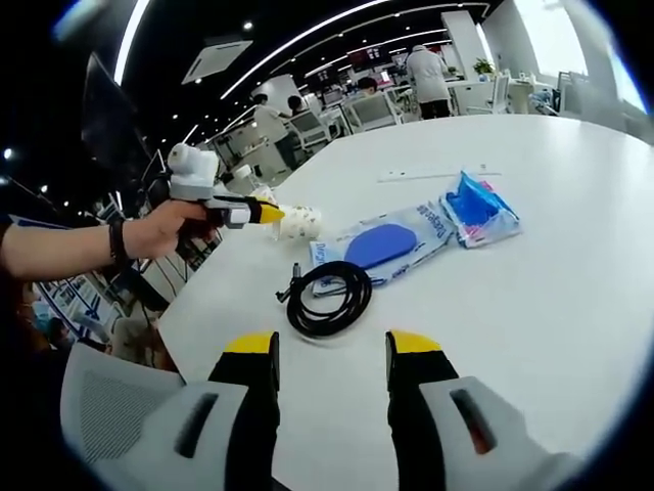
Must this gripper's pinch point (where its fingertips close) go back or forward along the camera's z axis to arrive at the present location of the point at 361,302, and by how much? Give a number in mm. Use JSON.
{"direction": "forward", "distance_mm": 116}

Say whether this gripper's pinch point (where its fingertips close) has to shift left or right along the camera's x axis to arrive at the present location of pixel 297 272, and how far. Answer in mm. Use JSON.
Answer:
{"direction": "left", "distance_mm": 57}

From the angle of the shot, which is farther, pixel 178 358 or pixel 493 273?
pixel 178 358

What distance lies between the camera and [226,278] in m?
0.440

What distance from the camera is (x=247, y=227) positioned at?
621 mm

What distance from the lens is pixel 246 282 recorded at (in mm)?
395

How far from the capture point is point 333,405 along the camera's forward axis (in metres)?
0.168

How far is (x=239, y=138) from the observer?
4720mm

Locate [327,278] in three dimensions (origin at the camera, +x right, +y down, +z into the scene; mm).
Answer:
(-5, 52, 304)

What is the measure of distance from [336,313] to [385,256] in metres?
0.104

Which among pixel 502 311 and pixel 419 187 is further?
pixel 419 187

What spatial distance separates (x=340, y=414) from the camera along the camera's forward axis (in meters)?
0.158

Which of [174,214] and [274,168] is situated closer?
[174,214]

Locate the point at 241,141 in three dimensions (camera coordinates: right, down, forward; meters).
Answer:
(-2.269, -2.551, 4.753)

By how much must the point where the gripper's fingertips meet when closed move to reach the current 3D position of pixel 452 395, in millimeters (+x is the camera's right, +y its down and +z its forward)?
(31, -1, -75)

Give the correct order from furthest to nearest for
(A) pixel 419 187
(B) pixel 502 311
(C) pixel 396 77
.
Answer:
1. (C) pixel 396 77
2. (A) pixel 419 187
3. (B) pixel 502 311

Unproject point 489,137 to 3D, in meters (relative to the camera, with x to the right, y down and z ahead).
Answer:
(0.472, -0.309, 0.456)

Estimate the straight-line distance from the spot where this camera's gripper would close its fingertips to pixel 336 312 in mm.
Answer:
121

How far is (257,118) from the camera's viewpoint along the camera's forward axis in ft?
9.977

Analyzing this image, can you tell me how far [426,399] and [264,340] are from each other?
72 millimetres

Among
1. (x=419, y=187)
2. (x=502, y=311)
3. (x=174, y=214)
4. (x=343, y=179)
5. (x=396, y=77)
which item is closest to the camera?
(x=502, y=311)

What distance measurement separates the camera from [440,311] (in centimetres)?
20.2

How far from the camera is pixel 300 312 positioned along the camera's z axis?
0.266 meters

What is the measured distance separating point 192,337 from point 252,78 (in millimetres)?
5951

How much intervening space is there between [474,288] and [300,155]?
3757mm

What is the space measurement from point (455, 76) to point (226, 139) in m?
5.835

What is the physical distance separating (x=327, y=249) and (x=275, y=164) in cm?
453.9
